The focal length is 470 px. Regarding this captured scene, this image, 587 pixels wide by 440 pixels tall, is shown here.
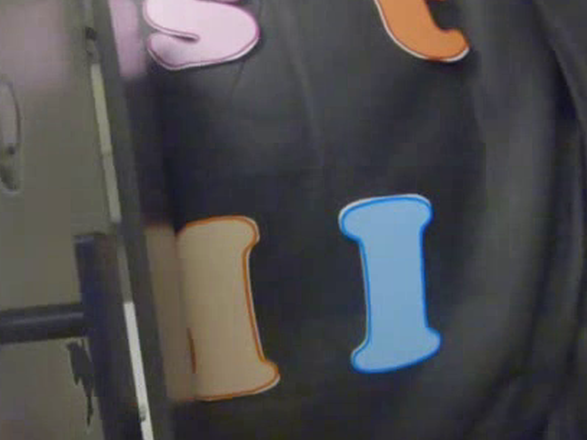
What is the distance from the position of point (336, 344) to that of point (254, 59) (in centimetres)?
52.2

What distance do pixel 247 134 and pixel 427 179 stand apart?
0.298 metres

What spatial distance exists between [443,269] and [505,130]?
0.314 m

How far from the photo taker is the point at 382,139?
0.743 metres

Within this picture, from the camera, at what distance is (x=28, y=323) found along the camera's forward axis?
9.5 cm

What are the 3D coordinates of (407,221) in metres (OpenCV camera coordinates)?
(0.181, -0.003, 0.721)

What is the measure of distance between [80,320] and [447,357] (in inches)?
27.63

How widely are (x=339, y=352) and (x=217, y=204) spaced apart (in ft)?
1.008

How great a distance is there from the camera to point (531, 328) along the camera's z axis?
2.361 feet

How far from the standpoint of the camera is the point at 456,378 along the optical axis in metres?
0.690

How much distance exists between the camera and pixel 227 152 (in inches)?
27.36

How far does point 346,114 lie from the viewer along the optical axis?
0.742 metres

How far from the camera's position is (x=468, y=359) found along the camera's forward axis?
699mm

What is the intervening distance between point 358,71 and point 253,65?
177 mm

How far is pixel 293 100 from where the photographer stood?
0.731 meters

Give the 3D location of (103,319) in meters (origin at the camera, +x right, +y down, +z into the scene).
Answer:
(-0.042, 0.025, 0.094)

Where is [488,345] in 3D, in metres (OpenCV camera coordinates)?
(0.339, 0.211, 0.708)

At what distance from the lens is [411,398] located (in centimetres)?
67.4
